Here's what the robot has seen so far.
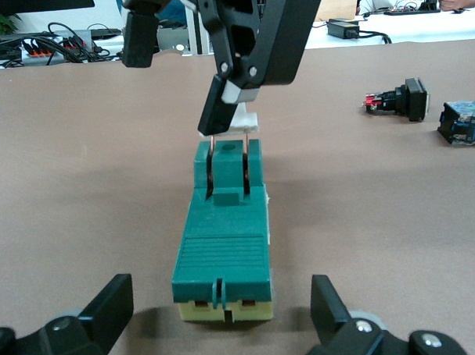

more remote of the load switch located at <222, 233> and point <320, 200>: Point <320, 200>.
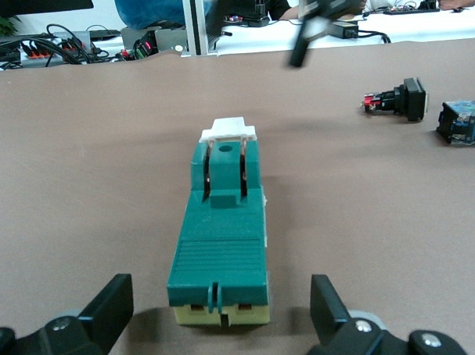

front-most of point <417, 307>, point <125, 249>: Point <417, 307>.
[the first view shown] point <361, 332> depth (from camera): 10 cm.
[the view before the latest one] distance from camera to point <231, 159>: 18 cm.
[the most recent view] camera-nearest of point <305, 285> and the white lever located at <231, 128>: Point <305, 285>.
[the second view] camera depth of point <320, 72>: 51 cm.
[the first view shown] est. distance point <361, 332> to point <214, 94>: 14 cm.
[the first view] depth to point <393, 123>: 32 cm.
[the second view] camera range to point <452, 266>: 16 cm.
